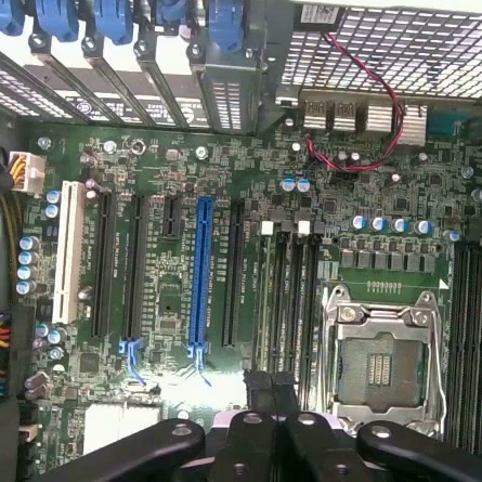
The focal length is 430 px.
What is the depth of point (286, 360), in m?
0.266
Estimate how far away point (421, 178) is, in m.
0.272
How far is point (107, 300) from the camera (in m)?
0.266
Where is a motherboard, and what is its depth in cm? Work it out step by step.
Position in the image: (220, 244)
Opposite edges: (22, 297), (453, 296)
Span in the image = sqrt((453 - 22)**2 + (297 - 296)**2) = 431 px
Physical span ~ 27.2 cm
Distance from the camera = focal length * physical span / span in the image = 430 * 27.2 / 431 = 27.1 cm
